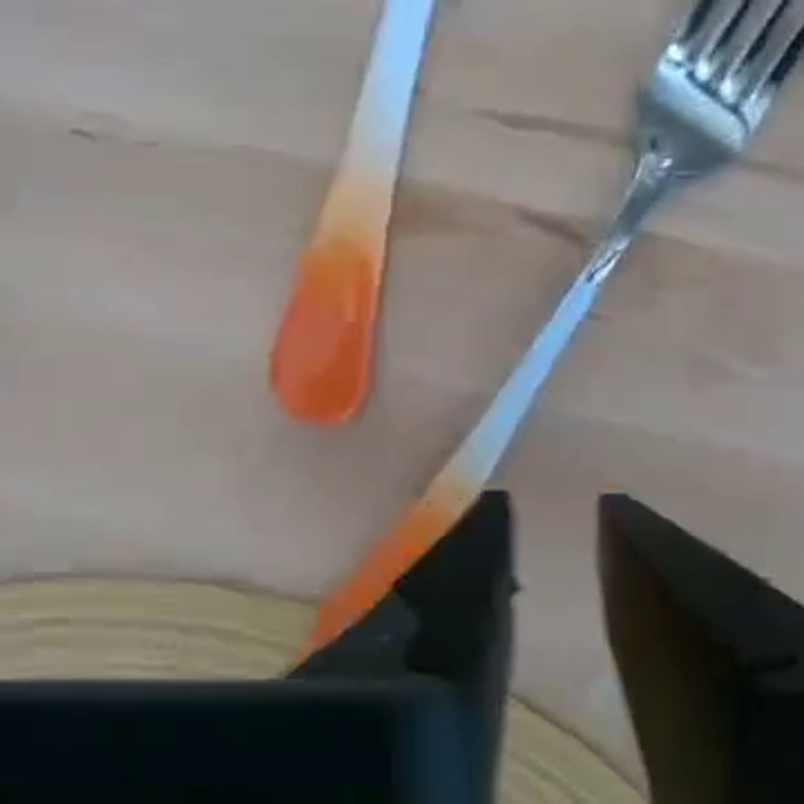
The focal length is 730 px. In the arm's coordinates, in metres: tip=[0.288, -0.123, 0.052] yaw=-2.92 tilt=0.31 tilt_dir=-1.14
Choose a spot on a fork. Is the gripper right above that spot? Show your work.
Fork: at (563, 336)
Spot straight below the gripper: (558, 471)
Error right in the picture ≈ 0.001 m
Error up in the picture ≈ 0.031 m
Picture right, in the arm's axes = (cos(yaw), sin(yaw)) = (cos(-2.92), sin(-2.92)) = (-0.976, -0.220)
Picture up, in the arm's axes = (-sin(yaw), cos(yaw)) = (0.220, -0.976)
Move = error right × picture right + error up × picture up = 0.001 × (-0.976, -0.220) + 0.031 × (0.220, -0.976) = (0.006, -0.030) m
New position = tip + move = (0.288, -0.123) + (0.006, -0.030) = (0.294, -0.153) m
Length of the move = √(0.006² + (-0.030)²) = 0.031 m
Lined up (within 0.02 m)? 0.031 ≥ 0.02, so no
